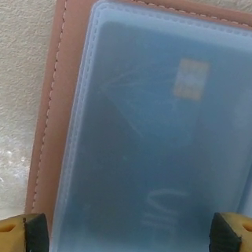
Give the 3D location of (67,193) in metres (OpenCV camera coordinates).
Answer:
(-0.020, 0.023, 0.108)

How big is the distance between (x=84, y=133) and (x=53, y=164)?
0.053 ft

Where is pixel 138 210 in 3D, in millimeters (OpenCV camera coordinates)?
(4, 29, 106)

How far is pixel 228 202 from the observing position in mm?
103

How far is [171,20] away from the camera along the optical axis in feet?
0.295

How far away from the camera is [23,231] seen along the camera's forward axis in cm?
7.9

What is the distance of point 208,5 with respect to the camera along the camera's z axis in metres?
0.090

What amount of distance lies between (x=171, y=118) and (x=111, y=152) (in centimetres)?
2.3

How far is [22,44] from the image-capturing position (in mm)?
98

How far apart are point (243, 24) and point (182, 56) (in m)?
0.020

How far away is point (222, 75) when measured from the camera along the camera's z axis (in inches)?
3.62

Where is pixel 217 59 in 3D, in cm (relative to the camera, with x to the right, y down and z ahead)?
(2.7, -2.0, 9.1)

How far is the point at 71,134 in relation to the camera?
0.103 meters

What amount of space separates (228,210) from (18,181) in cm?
7.3

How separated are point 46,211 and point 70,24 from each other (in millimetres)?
65

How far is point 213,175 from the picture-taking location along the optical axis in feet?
0.328

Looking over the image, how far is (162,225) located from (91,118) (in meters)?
0.044

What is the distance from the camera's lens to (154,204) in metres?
0.105
